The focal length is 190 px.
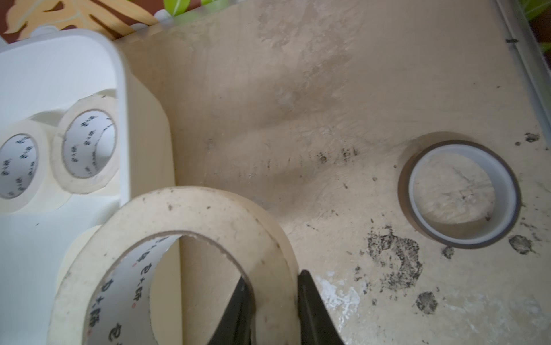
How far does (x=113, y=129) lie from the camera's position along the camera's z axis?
270 mm

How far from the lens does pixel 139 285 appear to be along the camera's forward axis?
11.2cm

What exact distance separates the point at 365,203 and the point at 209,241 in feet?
0.559

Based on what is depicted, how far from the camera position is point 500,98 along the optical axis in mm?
193

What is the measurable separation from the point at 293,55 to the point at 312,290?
0.244 m

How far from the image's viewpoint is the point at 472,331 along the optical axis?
0.173m

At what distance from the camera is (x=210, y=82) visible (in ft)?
0.844

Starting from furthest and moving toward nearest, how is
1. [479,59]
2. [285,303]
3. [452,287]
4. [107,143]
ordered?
[107,143]
[479,59]
[452,287]
[285,303]

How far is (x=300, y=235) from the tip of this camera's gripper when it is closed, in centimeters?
12.0

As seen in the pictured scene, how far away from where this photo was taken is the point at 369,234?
19.9cm

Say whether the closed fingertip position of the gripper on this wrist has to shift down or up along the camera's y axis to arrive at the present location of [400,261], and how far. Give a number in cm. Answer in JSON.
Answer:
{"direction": "down", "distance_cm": 3.2}

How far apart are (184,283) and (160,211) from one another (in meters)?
0.174

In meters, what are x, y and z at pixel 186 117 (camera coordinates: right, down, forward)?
(-0.116, -0.067, 0.255)

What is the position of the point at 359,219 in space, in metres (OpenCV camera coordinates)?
(0.089, 0.046, 0.202)

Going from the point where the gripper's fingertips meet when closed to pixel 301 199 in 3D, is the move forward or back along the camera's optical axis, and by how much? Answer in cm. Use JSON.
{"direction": "forward", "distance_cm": 12.1}

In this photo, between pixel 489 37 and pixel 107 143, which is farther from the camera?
pixel 107 143

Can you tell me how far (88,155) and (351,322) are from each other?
1.216ft

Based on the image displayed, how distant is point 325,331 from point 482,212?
218mm

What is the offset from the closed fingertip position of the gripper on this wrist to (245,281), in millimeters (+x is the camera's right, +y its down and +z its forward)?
(-13, -8, -14)

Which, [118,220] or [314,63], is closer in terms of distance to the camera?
[118,220]

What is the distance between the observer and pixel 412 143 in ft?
0.664

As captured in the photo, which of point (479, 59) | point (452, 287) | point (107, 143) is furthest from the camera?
point (107, 143)

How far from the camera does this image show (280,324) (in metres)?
0.077

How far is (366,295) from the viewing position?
0.192m

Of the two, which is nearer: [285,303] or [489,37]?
[285,303]

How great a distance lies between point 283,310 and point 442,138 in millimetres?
223

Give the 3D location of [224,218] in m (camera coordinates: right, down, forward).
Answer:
(-0.023, 0.020, 0.088)
